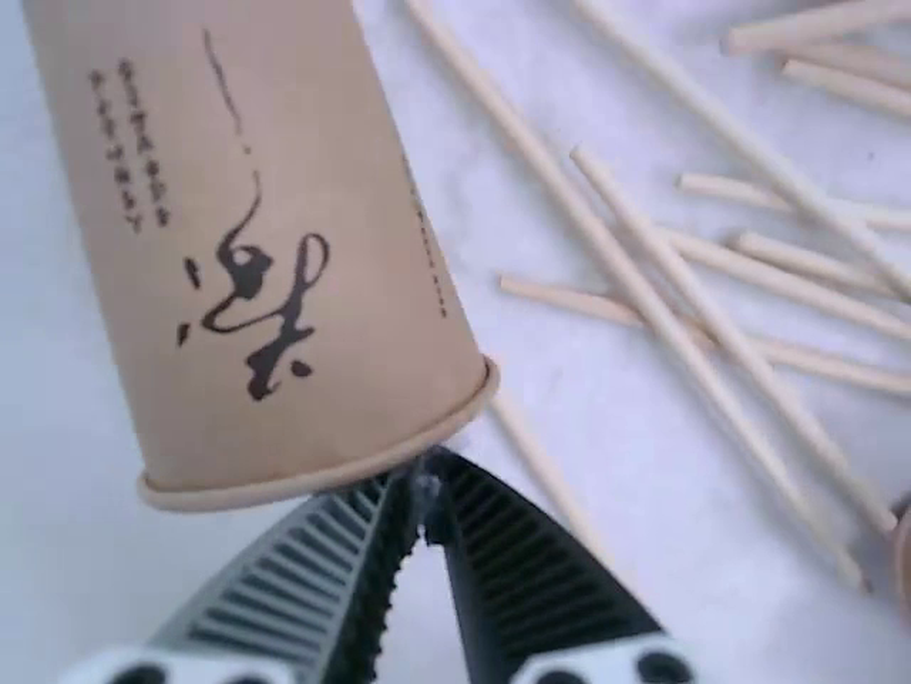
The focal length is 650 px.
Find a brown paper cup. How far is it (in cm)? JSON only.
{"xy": [295, 349], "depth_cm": 10.5}
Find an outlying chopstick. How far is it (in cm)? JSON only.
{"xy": [618, 264], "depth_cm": 14.3}
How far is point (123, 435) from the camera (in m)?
0.17
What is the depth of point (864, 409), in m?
0.16
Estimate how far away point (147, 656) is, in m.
0.08
